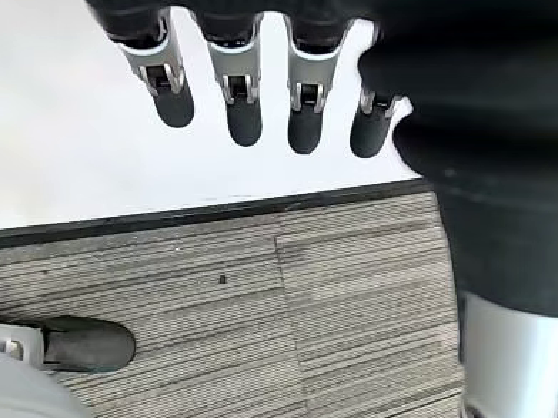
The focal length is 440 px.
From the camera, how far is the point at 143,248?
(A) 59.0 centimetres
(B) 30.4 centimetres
(A) 59.0 centimetres
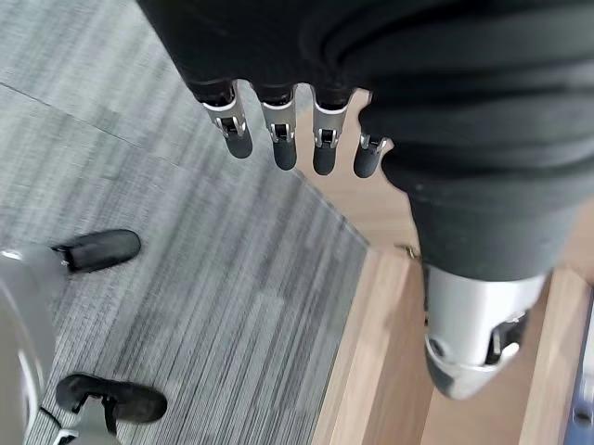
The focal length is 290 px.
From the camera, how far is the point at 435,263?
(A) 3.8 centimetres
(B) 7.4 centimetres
(B) 7.4 centimetres
